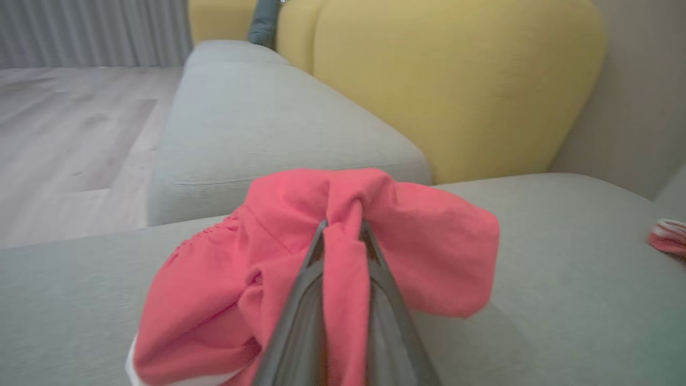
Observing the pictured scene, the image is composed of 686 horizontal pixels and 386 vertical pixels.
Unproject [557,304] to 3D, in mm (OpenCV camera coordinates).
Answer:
(179, 83, 211)

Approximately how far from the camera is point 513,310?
204 mm

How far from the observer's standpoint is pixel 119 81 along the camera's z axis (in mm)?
2156

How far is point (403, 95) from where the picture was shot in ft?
2.335

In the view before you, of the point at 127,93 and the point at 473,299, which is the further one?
the point at 127,93

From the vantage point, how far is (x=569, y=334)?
18.9cm

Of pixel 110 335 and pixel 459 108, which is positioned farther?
pixel 459 108

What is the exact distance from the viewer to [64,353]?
5.93 inches

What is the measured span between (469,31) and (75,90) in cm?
265.0

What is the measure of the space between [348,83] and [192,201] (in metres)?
0.808

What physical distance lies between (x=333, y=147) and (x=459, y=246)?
418 millimetres

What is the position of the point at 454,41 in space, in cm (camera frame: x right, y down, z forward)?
(23.6, -34.4, 54.1)

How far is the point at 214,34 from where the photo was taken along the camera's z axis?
2.136 m

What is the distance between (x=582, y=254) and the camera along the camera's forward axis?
0.888 feet

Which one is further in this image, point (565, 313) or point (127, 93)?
point (127, 93)

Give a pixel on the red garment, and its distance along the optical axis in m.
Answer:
[429, 242], 0.121 m

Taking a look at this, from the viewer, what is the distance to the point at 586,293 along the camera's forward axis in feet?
0.735

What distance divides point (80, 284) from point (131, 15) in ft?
11.705
